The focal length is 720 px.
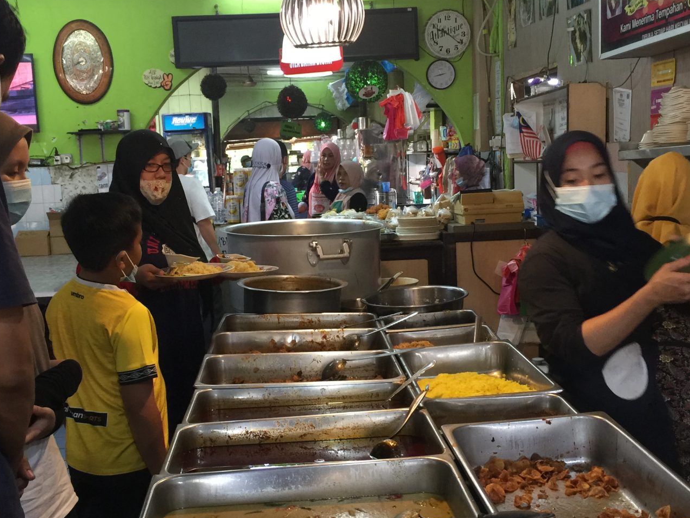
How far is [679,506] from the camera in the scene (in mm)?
1584

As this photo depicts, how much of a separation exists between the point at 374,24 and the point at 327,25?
12.1 feet

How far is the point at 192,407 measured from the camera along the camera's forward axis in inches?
88.1

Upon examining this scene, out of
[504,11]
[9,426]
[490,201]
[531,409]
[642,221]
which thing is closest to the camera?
[9,426]

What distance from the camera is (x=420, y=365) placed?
8.87ft

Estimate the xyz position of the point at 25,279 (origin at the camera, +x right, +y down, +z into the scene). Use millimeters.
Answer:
(-525, 34, 1174)

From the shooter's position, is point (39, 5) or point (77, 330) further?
point (39, 5)

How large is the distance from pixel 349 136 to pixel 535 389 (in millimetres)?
11199

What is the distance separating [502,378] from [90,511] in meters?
1.49

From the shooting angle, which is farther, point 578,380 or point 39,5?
point 39,5

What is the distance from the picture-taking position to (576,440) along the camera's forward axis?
1990mm

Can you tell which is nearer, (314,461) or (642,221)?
(314,461)

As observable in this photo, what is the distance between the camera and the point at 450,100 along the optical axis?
786cm

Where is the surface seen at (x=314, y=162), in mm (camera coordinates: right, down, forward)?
(-556, -1761, 13221)

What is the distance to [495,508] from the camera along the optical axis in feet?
4.99

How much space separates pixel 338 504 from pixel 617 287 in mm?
1137

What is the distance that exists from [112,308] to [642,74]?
3.93 metres

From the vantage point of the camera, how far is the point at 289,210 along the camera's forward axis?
6.98 m

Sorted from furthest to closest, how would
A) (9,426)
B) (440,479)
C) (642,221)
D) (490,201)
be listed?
(490,201)
(642,221)
(440,479)
(9,426)

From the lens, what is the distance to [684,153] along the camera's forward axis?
3609 millimetres

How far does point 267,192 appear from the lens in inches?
274

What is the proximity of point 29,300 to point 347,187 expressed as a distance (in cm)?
659

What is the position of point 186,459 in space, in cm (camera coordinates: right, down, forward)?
(-44, 55, 198)
